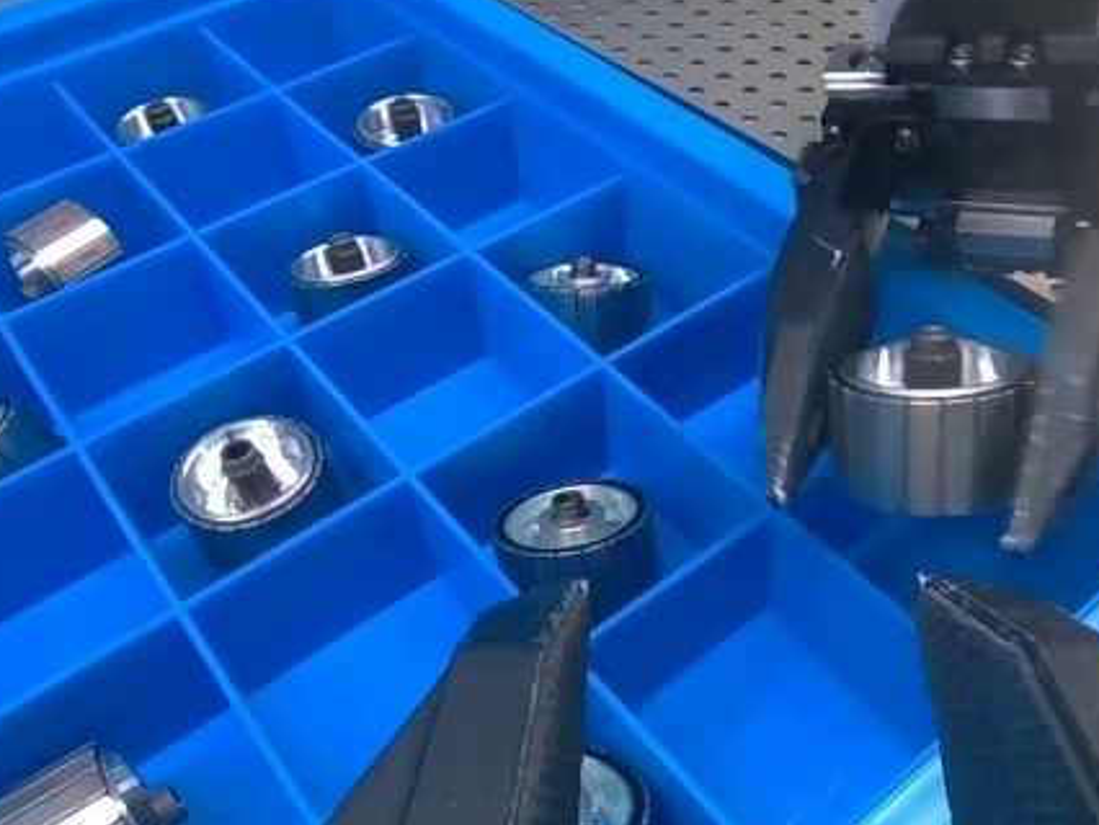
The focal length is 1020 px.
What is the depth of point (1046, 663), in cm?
7.8
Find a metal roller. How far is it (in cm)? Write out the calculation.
Position in the image: (930, 421)
Opposite edges: (829, 421), (1025, 421)
Apparent size = 1025 - 829 = 196 px
Actual size ≈ 3.2 cm
Distance from the camera = focal length * actual size / apparent size = 1020 * 3.2 / 196 = 16.7 cm
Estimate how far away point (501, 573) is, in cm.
21.6
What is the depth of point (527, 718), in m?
0.075
